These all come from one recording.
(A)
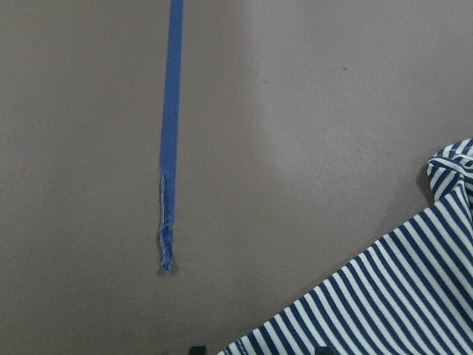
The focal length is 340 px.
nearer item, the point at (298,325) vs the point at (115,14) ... point at (298,325)
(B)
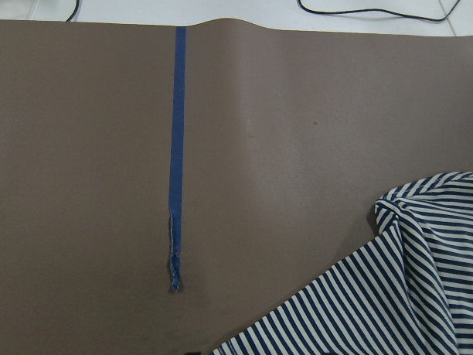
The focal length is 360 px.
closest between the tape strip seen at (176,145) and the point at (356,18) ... tape strip seen at (176,145)
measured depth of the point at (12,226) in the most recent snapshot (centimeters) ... 25.6
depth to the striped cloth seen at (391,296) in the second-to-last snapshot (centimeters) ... 17.6
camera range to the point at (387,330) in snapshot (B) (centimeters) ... 24.5
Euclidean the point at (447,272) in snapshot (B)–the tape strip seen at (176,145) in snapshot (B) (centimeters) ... 22.7
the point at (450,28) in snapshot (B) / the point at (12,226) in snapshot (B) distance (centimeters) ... 63.5
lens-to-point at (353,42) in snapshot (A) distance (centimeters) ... 25.8
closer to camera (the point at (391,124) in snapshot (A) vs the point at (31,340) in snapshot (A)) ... point at (31,340) in snapshot (A)
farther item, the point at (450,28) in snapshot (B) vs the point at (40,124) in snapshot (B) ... point at (450,28) in snapshot (B)
